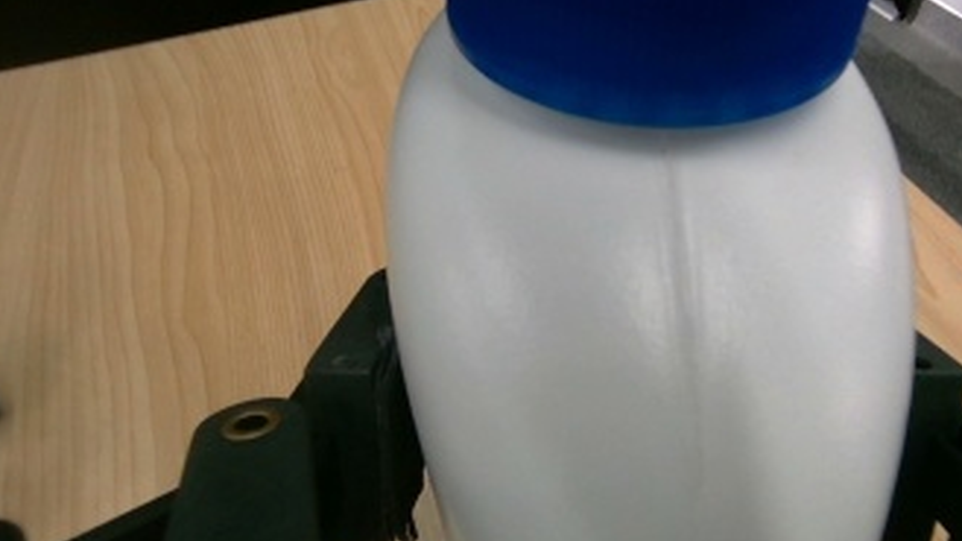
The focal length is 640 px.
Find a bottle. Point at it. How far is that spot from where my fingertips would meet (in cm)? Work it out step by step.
Where the fingertips would meet: at (595, 302), depth: about 11.2 cm
Bottle: at (659, 323), depth: about 5.8 cm
Ahead = object depth - fingertip depth = 5.8 - 11.2 = -5.4 cm
Right of the fingertips: about 0.1 cm
Down from the fingertips: about -0.1 cm
Straight-line distance = sqrt(ahead^2 + right^2 + down^2) = sqrt((-5.4)^2 + 0.1^2 + (-0.1)^2) = 5.4 cm
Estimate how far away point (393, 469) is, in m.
0.074
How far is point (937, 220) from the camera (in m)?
0.329
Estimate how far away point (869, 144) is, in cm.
6.8
